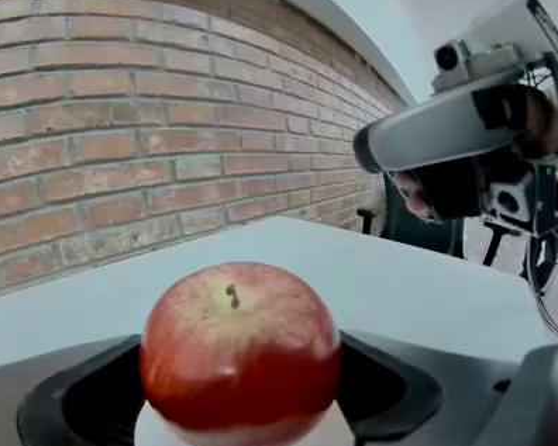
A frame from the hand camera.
Q1. Say the depth of the brick wall at (72, 120). In cm, please. No need to be exact. Answer in a sentence.
A1. From the lens, the brick wall at (72, 120) is about 23 cm away.

Q2. What's the difference between how far the point at (350, 225) is and how far the point at (109, 113) is from the camera in cm? No need to be exact. Answer in a sentence.
A2. Taking the point at (109, 113) as the reference, the point at (350, 225) is farther away by 81 cm.

Q3. For the log: distance between the brick wall at (72, 120) and the apple at (240, 348) in cm? No need to be exact. Reply in plain English.
A3. Straight-line distance, the brick wall at (72, 120) to the apple at (240, 348): 42 cm.

